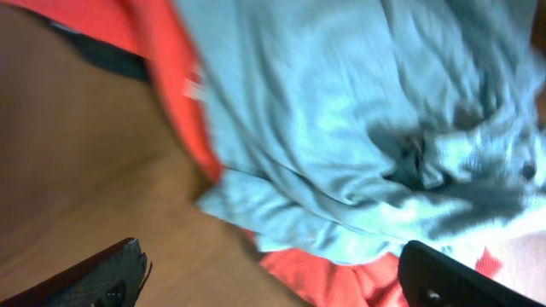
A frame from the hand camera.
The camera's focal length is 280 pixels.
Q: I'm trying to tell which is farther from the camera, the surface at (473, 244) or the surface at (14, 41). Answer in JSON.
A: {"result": "surface at (14, 41)"}
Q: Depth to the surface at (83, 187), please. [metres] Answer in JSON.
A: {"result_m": 0.25}
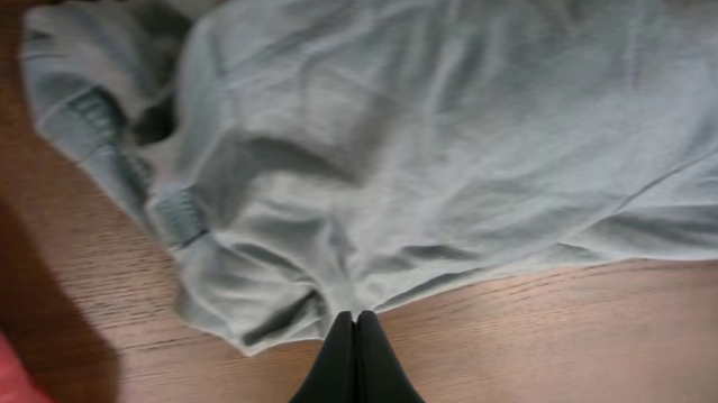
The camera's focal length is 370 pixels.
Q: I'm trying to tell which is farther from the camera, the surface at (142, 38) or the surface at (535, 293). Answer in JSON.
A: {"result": "surface at (535, 293)"}
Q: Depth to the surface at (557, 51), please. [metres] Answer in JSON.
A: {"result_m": 0.11}
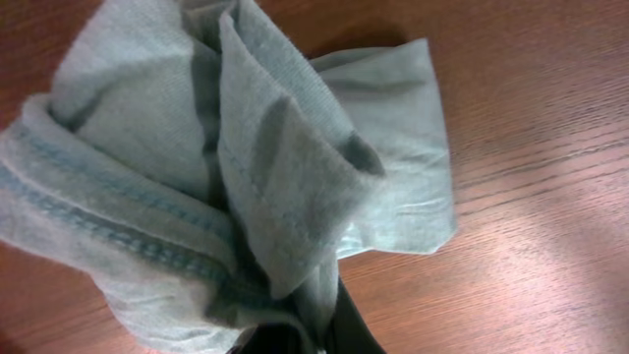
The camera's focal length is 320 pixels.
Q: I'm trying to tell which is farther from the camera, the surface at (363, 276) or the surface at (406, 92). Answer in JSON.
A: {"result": "surface at (363, 276)"}
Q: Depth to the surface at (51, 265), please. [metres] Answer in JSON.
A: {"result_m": 0.23}
